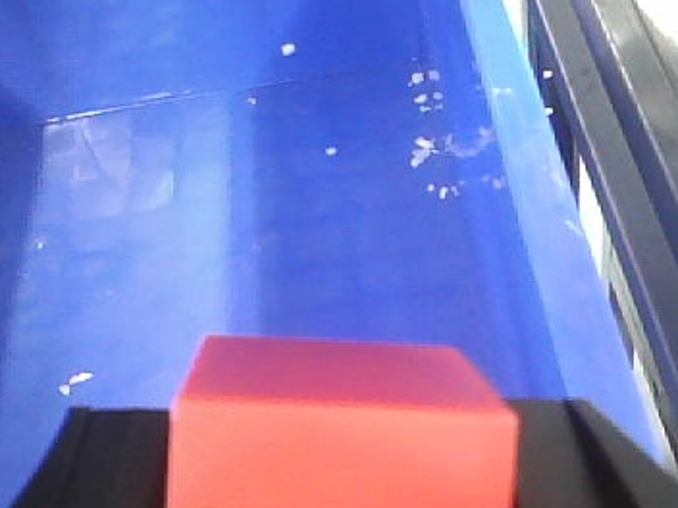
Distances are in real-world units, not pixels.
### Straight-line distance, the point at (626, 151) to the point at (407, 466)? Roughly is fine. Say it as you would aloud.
Twenty inches.

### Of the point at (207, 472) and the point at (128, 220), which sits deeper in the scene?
The point at (128, 220).

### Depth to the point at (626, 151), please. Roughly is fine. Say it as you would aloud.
Twenty-two inches.

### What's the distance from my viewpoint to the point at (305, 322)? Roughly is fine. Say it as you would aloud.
Nineteen inches.

